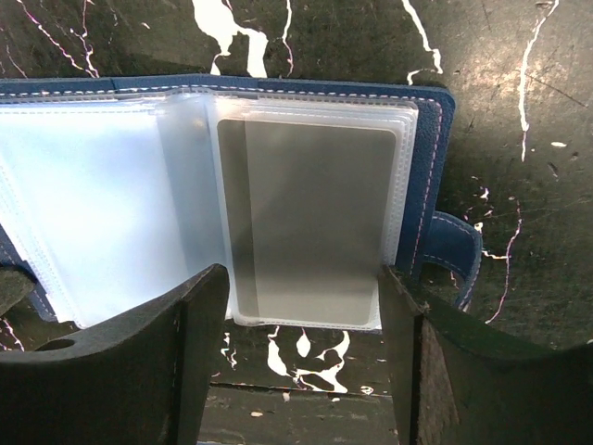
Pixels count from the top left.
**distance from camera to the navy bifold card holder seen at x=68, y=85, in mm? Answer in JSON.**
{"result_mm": 119}

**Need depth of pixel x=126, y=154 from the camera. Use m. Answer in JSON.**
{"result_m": 0.125}

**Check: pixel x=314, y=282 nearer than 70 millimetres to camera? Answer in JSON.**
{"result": false}

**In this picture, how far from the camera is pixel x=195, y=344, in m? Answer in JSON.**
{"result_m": 0.113}

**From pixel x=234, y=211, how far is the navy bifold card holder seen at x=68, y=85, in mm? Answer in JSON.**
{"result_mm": 61}

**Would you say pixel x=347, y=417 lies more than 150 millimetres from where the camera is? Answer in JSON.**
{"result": true}

